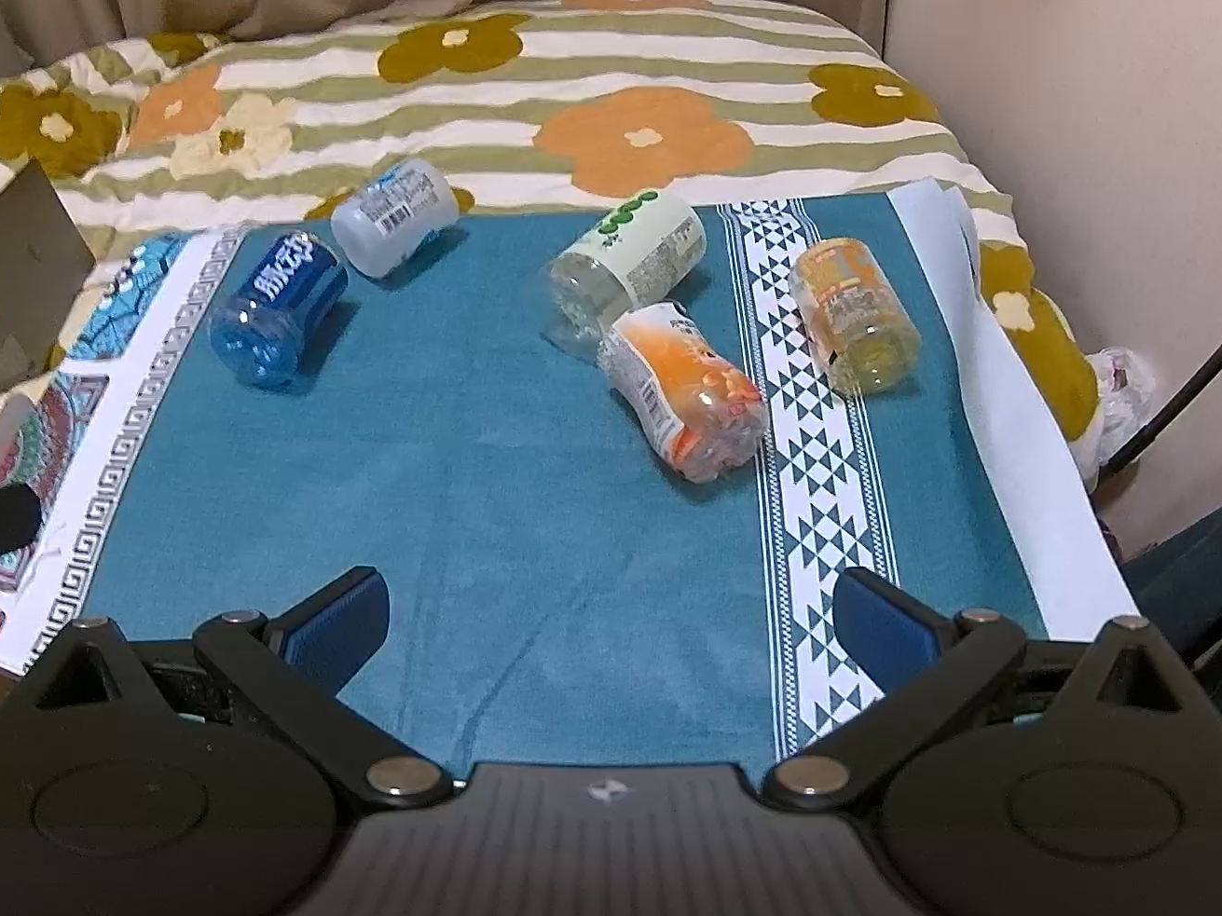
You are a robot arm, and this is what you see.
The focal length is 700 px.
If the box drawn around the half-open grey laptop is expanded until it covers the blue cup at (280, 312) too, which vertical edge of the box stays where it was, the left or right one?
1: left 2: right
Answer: 1
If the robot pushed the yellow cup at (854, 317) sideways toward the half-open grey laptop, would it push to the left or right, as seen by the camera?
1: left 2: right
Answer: 1
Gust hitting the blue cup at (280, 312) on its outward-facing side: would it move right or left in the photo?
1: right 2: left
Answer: 1
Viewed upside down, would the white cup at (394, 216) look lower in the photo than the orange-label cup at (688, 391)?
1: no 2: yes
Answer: 2
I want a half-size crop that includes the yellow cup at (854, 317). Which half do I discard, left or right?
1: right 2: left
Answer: 2
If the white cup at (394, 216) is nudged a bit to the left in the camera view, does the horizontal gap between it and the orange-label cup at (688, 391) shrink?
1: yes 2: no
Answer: 2
